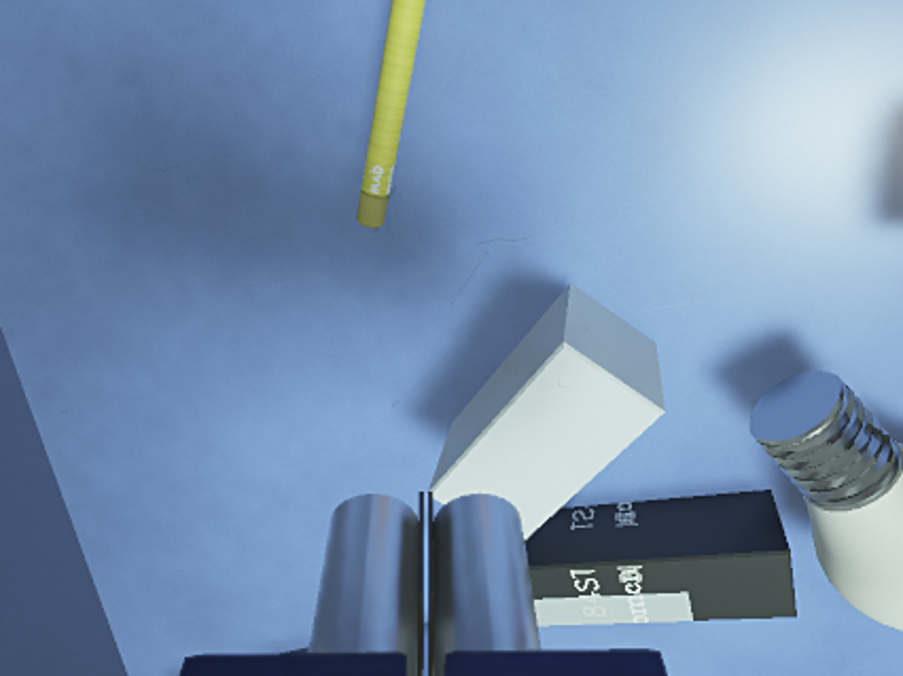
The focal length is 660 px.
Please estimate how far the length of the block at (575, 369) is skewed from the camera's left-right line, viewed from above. 57°
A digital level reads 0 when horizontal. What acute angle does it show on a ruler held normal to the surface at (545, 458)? 90°
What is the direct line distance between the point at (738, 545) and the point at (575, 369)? 8.1 cm
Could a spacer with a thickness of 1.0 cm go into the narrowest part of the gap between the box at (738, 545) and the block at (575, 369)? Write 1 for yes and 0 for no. 1
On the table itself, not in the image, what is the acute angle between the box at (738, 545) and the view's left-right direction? 17°
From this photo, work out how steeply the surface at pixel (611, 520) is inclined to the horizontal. 90°
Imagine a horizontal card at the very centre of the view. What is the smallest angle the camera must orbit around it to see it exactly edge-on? 60°
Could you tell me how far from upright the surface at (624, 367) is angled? 0°
